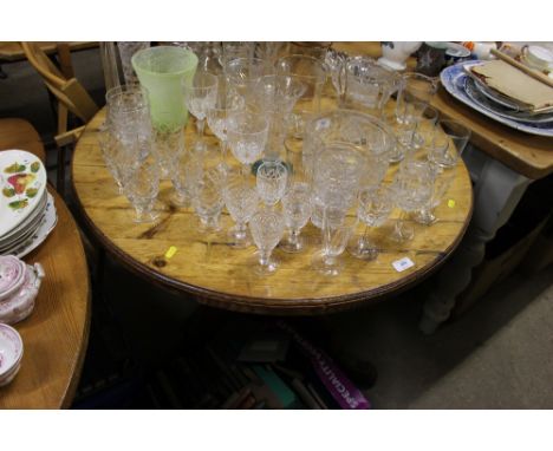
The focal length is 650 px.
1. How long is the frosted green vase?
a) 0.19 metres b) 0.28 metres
a
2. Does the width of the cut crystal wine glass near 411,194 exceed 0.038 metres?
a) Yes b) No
a
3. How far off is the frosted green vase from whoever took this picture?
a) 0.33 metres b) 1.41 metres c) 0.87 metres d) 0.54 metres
b
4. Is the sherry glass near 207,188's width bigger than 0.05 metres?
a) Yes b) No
a
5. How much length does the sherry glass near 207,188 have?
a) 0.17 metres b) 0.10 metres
a
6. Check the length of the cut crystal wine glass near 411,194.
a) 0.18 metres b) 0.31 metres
a
